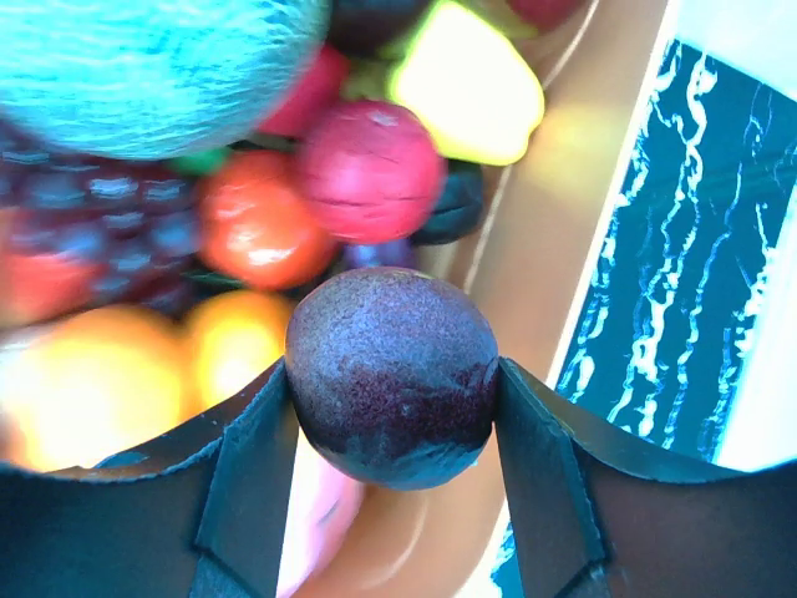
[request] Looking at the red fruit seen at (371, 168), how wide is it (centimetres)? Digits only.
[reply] 6.7
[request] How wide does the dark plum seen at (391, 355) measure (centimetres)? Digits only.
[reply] 5.3
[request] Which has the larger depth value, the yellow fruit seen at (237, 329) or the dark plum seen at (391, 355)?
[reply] yellow fruit
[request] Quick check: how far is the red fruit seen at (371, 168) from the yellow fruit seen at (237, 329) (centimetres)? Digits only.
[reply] 10.0
